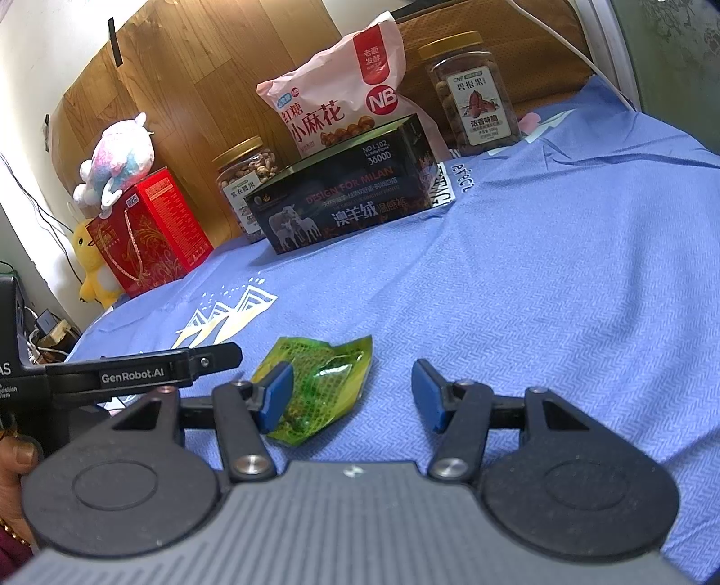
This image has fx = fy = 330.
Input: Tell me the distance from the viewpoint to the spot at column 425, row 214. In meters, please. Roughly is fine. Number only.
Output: 0.29
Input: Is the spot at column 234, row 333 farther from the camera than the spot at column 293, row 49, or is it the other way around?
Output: spot at column 293, row 49
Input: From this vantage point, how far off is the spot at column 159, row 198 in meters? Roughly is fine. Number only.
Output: 0.51
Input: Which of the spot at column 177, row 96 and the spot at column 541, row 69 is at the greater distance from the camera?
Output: spot at column 177, row 96
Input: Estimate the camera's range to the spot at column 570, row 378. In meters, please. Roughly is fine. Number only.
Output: 0.12
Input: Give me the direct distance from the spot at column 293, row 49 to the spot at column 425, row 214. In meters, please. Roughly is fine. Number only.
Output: 0.39
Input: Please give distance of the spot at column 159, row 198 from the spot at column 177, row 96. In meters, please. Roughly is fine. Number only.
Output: 0.20
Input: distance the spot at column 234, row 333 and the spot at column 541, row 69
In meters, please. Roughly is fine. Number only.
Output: 0.57
